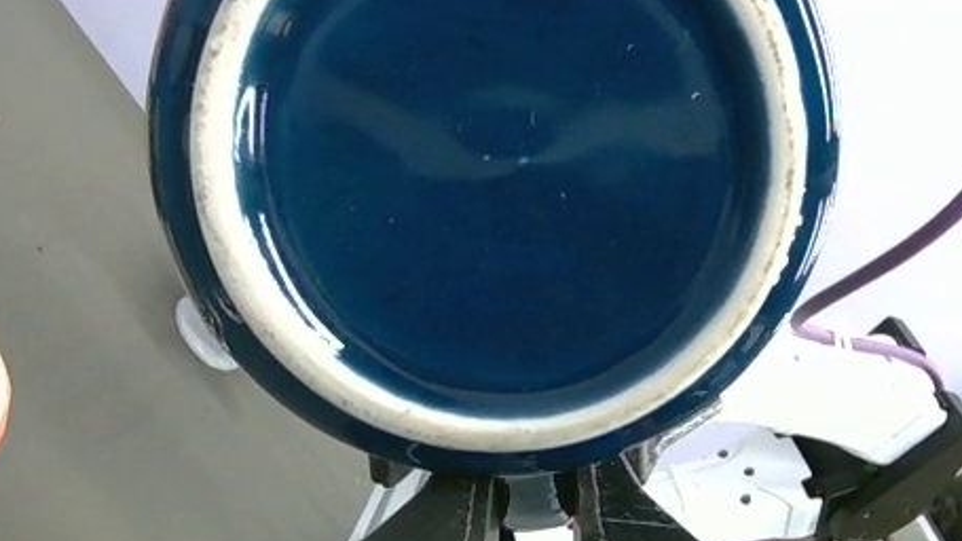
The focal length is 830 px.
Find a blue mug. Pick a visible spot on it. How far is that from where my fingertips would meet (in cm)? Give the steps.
Where the fingertips would meet: at (538, 439), depth ≈ 14.9 cm
Blue mug: at (495, 136), depth ≈ 9.1 cm
Ahead = object depth − fingertip depth = 9.1 − 14.9 = -5.8 cm
Right of the fingertips ≈ -0.5 cm
Down from the fingertips ≈ -4.1 cm
Straight-line distance = √(ahead² + right² + down²) = √((-5.8)² + (-0.5)² + (-4.1)²) = 7.1 cm
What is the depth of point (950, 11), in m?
0.678
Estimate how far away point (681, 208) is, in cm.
9.5
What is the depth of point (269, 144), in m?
0.090
